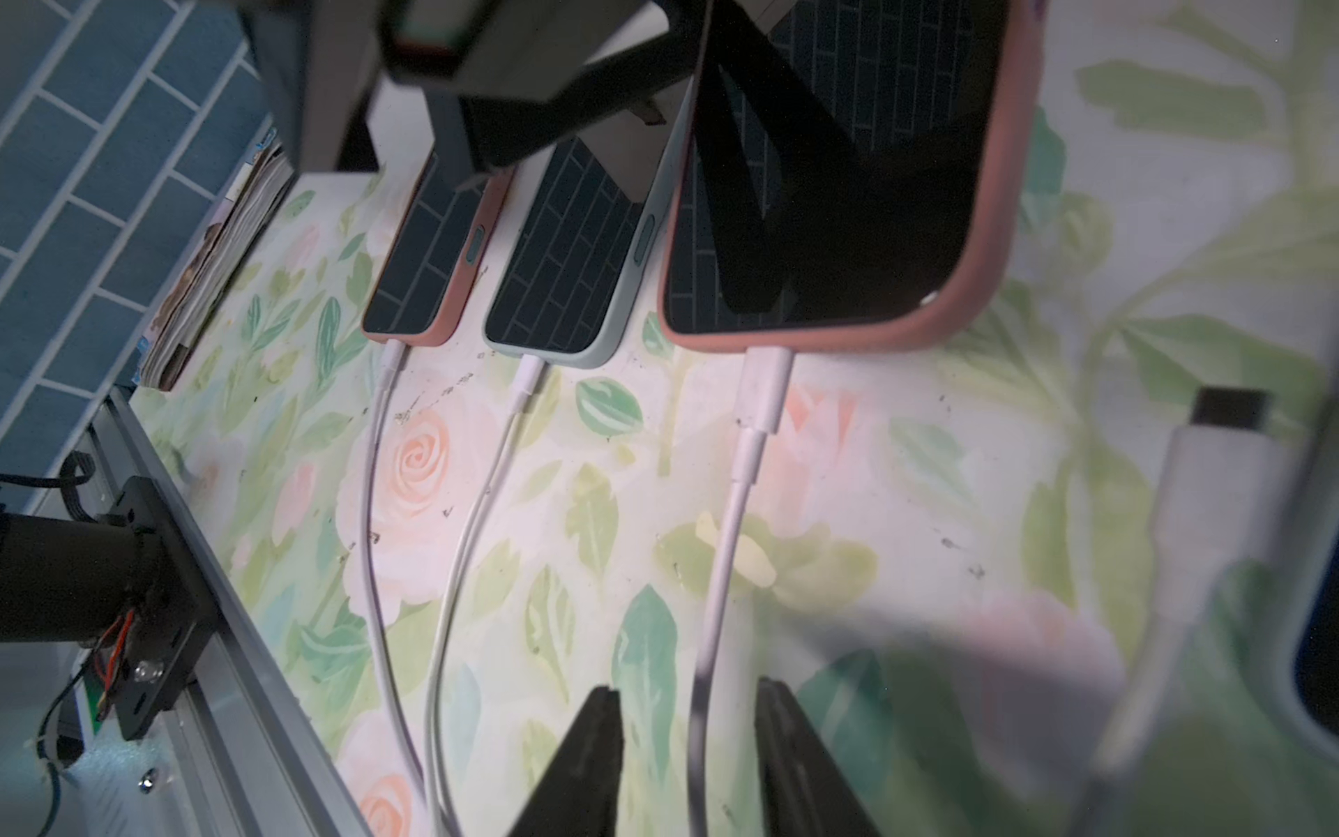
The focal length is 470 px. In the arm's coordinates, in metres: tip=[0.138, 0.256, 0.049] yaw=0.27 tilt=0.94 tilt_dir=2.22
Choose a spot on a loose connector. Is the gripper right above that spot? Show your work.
Loose connector: pixel (1224, 434)
Spot straight below the gripper: (745, 686)
Offset right in the image ≈ 0.093 m
Offset up in the image ≈ 0.039 m
Image right, in the arm's axes = (cos(yaw), sin(yaw)) = (cos(0.27), sin(0.27)) = (0.964, 0.267)
Image up, in the arm's axes = (-sin(yaw), cos(yaw)) = (-0.267, 0.964)
Move = offset right × image right + offset up × image up = 0.093 × (0.964, 0.267) + 0.039 × (-0.267, 0.964) = (0.079, 0.062) m
Goal = tip + move = (0.138, 0.256) + (0.079, 0.062) = (0.217, 0.318) m
Length of the move = √(0.079² + 0.062²) = 0.100 m
Lined up (within 0.02 m)? 0.100 ≥ 0.02, so no
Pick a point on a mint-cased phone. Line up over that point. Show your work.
Mint-cased phone: pixel (572, 282)
Spot straight below the gripper: (745, 686)
Offset right in the image ≈ -0.063 m
Offset up in the image ≈ 0.139 m
Image right, in the arm's axes = (cos(yaw), sin(yaw)) = (cos(0.27), sin(0.27)) = (0.964, 0.267)
Image up, in the arm's axes = (-sin(yaw), cos(yaw)) = (-0.267, 0.964)
Move = offset right × image right + offset up × image up = -0.063 × (0.964, 0.267) + 0.139 × (-0.267, 0.964) = (-0.098, 0.117) m
Goal = tip + move = (0.138, 0.256) + (-0.098, 0.117) = (0.040, 0.373) m
Length of the move = √((-0.098)² + 0.117²) = 0.153 m
Lined up before moving (within 0.02 m)? 0.153 ≥ 0.02, so no
